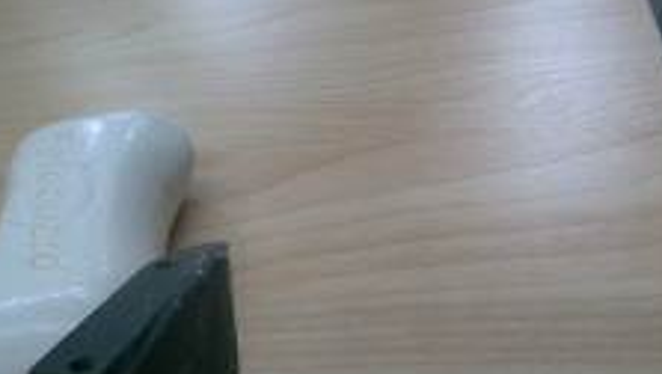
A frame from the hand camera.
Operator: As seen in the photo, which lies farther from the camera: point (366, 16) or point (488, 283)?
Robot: point (366, 16)
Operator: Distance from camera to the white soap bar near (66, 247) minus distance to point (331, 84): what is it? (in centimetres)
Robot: -8.8 cm
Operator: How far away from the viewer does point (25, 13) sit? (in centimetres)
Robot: 35.2 cm
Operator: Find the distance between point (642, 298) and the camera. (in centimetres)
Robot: 13.9 cm
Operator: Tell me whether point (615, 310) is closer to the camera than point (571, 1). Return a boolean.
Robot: true
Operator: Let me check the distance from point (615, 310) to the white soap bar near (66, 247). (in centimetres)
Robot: 12.4 cm
